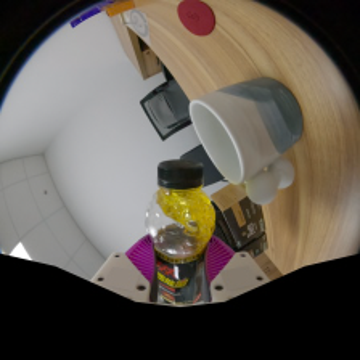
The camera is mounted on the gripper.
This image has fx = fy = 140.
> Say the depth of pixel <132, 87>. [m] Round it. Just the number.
1.30
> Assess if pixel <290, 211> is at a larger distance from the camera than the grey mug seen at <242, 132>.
Yes.
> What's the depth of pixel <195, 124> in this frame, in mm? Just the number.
148
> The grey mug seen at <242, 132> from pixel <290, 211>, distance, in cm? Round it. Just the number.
20
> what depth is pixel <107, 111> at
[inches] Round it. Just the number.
53
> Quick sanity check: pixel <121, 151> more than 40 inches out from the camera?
Yes.
